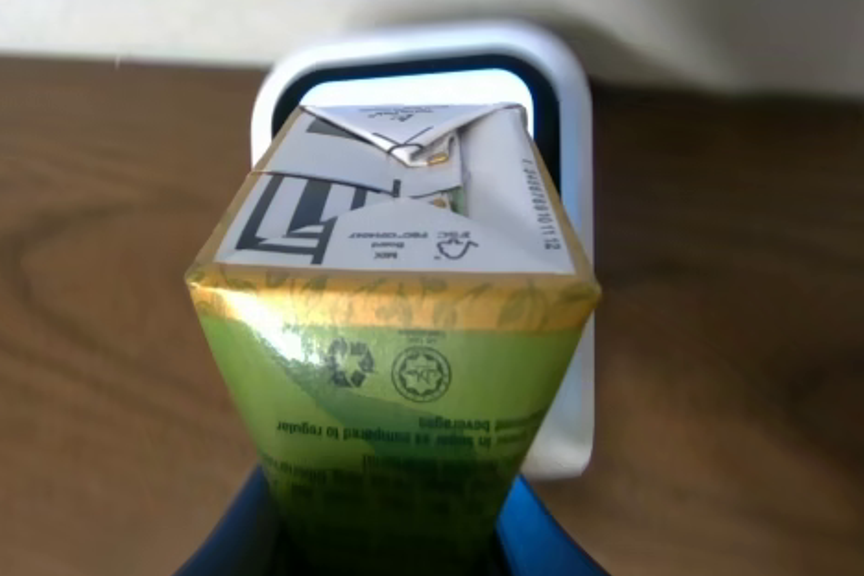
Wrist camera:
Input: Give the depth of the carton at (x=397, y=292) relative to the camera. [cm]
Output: About 5.1 centimetres
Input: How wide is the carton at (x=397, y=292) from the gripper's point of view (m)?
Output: About 0.036 metres
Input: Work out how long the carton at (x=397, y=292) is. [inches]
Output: About 2.3 inches
